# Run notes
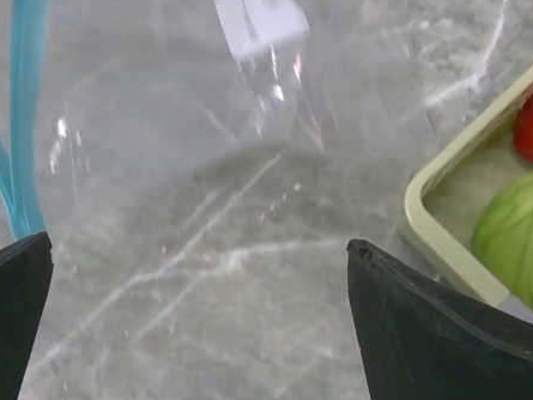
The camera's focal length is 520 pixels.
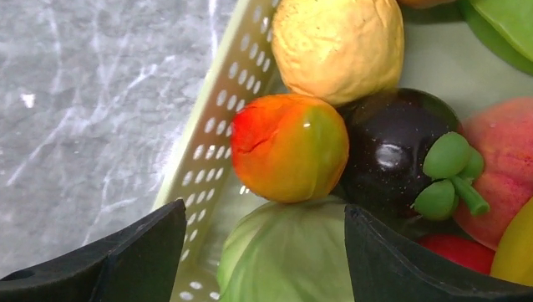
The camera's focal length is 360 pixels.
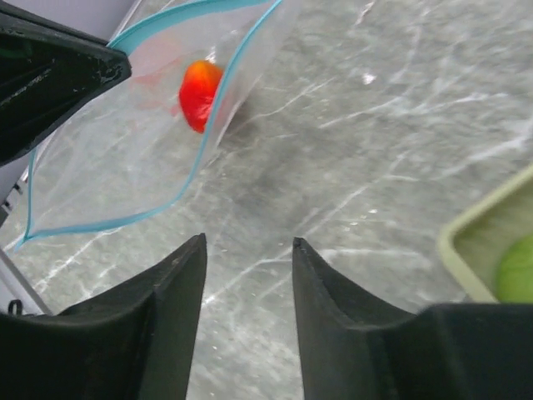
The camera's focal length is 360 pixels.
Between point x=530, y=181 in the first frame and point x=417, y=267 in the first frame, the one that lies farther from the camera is point x=417, y=267 in the first frame.
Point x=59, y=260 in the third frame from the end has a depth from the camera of 33.6 cm.
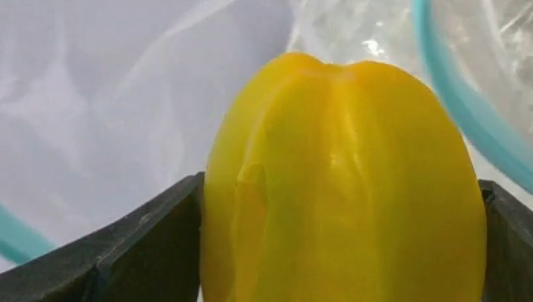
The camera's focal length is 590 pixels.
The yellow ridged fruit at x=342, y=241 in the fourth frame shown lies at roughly 10.4 cm from the camera.
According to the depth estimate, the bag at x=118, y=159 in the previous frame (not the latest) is 45.3 cm from the camera.
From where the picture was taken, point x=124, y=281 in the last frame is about 10.0 cm away.
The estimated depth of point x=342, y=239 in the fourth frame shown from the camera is 10.4 cm.
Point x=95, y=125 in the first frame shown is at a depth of 35.7 cm.
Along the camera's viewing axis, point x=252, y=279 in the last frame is 11.0 cm out.
